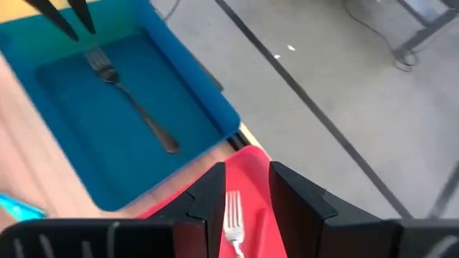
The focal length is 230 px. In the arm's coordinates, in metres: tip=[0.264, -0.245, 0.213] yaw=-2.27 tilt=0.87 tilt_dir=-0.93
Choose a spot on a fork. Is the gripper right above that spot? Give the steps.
Fork: at (233, 216)
Going straight down, the gripper lands at: (192, 219)
Offset right in the picture ≈ 0.052 m
Offset up in the picture ≈ 0.006 m
Picture right, in the arm's axes = (cos(yaw), sin(yaw)) = (cos(-2.27), sin(-2.27)) = (-0.644, -0.765)
Picture up, in the arm's axes = (-sin(yaw), cos(yaw)) = (0.765, -0.644)
Move = offset right · picture right + offset up · picture up = 0.052 · (-0.644, -0.765) + 0.006 · (0.765, -0.644) = (-0.029, -0.044) m
New position = tip + move = (0.264, -0.245) + (-0.029, -0.044) = (0.235, -0.289) m
Length of the move = √((-0.029)² + (-0.044)²) = 0.053 m
Lined up (within 0.02 m)? 0.053 ≥ 0.02, so no
